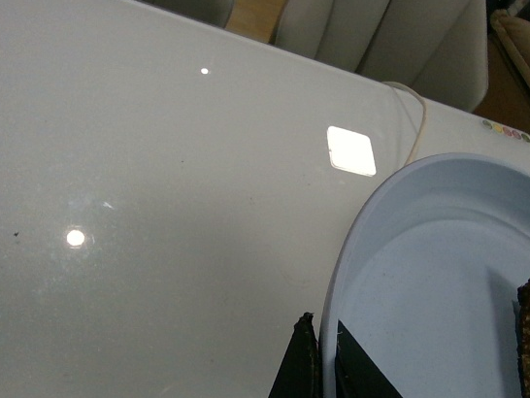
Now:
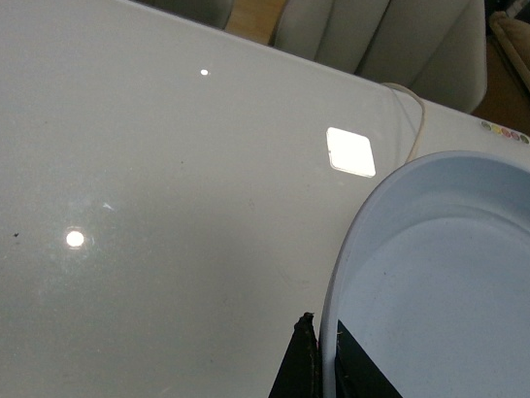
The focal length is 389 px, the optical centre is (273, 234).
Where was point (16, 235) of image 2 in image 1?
[16, 234]
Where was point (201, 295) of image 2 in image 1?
[201, 294]
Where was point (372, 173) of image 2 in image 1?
[372, 172]
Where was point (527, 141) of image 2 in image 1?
[528, 139]
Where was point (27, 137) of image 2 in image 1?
[27, 136]
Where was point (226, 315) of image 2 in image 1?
[227, 315]
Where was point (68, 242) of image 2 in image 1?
[68, 241]
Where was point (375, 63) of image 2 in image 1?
[376, 62]
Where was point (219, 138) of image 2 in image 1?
[220, 137]
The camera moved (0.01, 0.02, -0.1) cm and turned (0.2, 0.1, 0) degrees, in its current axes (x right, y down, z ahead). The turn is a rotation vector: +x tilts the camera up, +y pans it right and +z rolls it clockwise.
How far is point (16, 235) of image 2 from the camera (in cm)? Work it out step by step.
Same point in image 1: (16, 234)
Lens distortion: small
With the camera's turn undone = (16, 234) rotated by (-0.2, -0.1, 0) degrees = (15, 235)
Parallax in x = 15 - 16 = -1 px, too small to triangulate
Depth ~ 32.9 cm
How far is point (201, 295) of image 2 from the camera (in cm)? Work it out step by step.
Same point in image 1: (201, 294)
Lens distortion: small
With the camera's turn undone = (201, 294) rotated by (-0.2, -0.1, 0) degrees = (200, 295)
Parallax in x = 200 - 201 = -1 px, too small to triangulate
Depth ~ 36.5 cm
